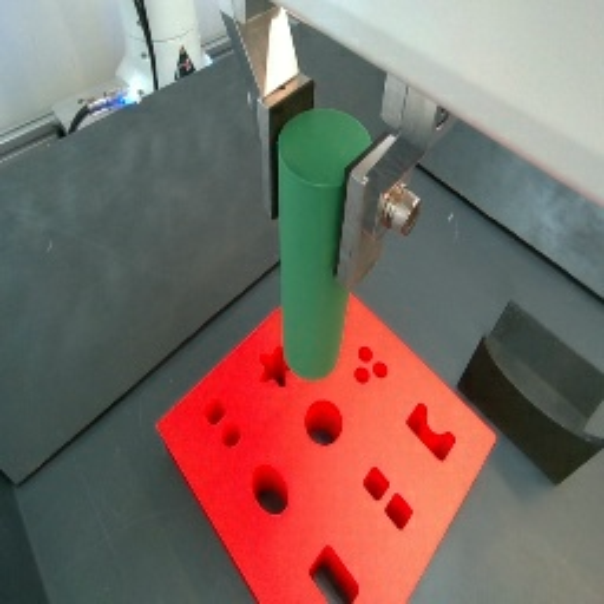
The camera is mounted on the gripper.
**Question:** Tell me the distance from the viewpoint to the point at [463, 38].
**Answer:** 6.2 cm

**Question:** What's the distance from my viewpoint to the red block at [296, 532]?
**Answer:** 30.3 cm

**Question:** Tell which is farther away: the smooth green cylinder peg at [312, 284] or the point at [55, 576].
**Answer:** The point at [55, 576]

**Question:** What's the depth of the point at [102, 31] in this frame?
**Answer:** 64.4 cm

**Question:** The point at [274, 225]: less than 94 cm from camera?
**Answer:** Yes

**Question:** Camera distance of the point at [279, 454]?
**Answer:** 33.4 cm

